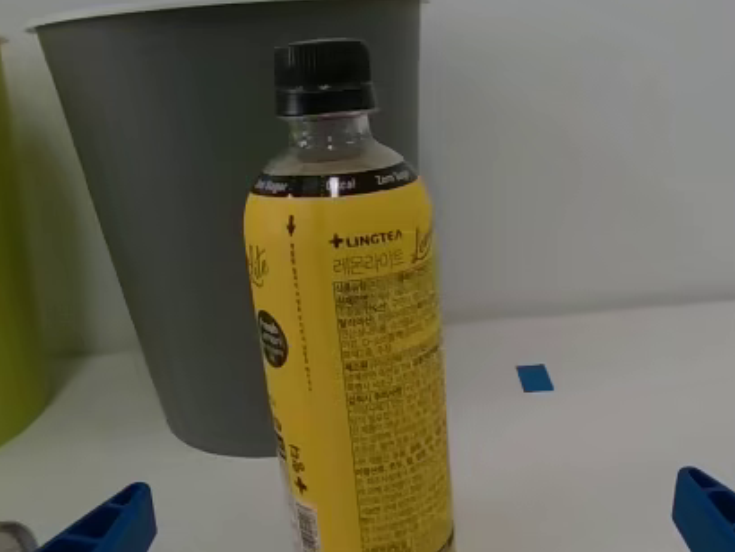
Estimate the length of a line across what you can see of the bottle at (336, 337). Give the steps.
Physical size ≈ 5.9 cm
Edges: (261, 343), (440, 329)
Size in pixels = √((440 − 261)² + (343 − 329)²) = 180 px
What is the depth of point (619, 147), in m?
0.51
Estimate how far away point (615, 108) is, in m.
0.50
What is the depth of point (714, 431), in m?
0.38
